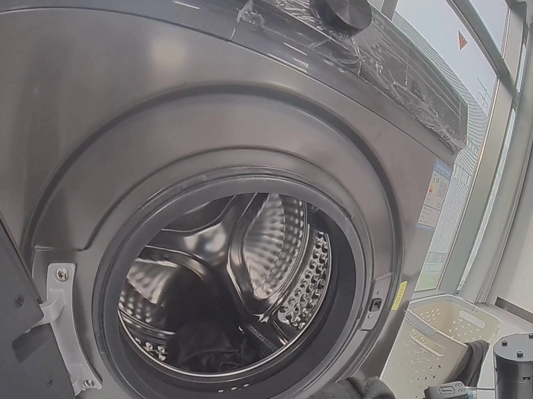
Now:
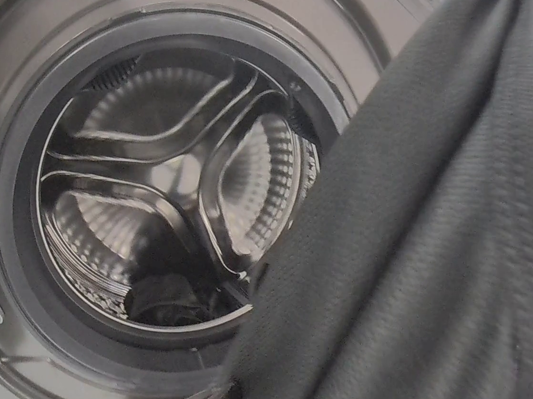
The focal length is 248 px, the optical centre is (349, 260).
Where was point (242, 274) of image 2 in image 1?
[261, 316]
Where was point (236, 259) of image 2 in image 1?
[256, 302]
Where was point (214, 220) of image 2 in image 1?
[238, 274]
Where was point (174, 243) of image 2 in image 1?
[201, 288]
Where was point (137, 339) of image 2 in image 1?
[194, 384]
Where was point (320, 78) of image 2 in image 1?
[333, 205]
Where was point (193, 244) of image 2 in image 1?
[218, 289]
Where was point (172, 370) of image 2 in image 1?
out of view
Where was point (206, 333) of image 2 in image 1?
[244, 376]
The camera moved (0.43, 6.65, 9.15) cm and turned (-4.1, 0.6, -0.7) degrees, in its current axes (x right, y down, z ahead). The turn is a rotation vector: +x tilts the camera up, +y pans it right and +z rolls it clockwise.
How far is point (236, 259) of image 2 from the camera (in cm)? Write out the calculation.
In image 1: (256, 302)
Lens distortion: too large to triangulate
Estimated depth ≈ 50.5 cm
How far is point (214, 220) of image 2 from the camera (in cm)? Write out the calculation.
In image 1: (238, 274)
Lens distortion: too large to triangulate
Estimated depth ≈ 43.2 cm
